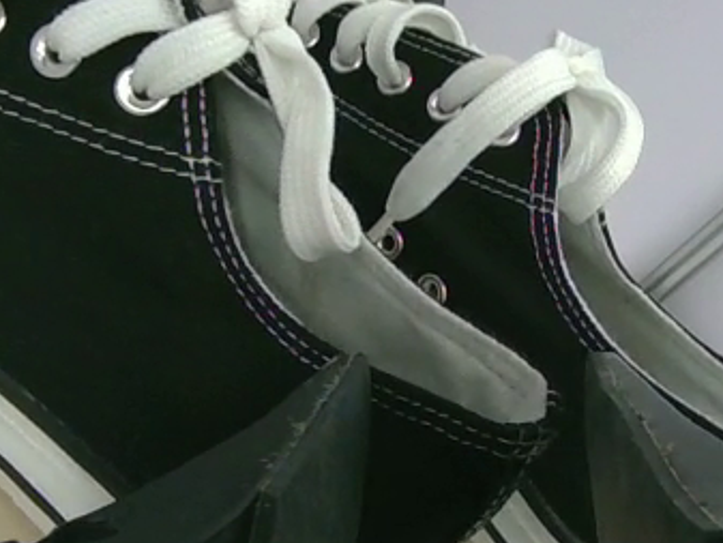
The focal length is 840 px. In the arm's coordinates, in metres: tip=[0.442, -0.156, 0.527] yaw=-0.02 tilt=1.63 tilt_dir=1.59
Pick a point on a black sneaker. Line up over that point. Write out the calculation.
Black sneaker: at (3, 207)
Spot straight below the gripper: (475, 375)
Error right in the image ≈ -0.084 m
Error up in the image ≈ 0.021 m
Image right, in the arm's axes = (cos(yaw), sin(yaw)) = (cos(-0.02), sin(-0.02)) = (1.000, -0.020)
Image up, in the arm's axes = (-sin(yaw), cos(yaw)) = (0.020, 1.000)
Move = error right × image right + error up × image up = -0.084 × (1.000, -0.020) + 0.021 × (0.020, 1.000) = (-0.084, 0.023) m
New position = tip + move = (0.442, -0.156) + (-0.084, 0.023) = (0.358, -0.133) m
Distance to move = √((-0.084)² + 0.023²) = 0.087 m
Lined up already (within 0.02 m)? 0.087 ≥ 0.02, so no
